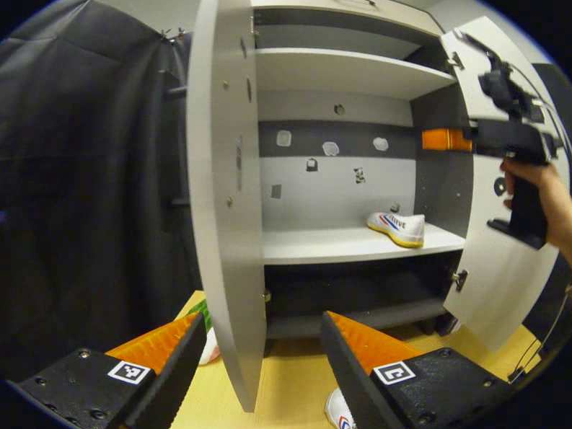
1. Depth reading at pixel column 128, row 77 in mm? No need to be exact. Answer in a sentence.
Pixel column 128, row 77 sits about 520 mm away.
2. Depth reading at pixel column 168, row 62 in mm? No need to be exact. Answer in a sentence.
Pixel column 168, row 62 sits about 737 mm away.
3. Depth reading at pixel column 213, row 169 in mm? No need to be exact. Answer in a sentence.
Pixel column 213, row 169 sits about 124 mm away.
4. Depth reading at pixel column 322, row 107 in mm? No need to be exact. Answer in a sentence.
Pixel column 322, row 107 sits about 554 mm away.
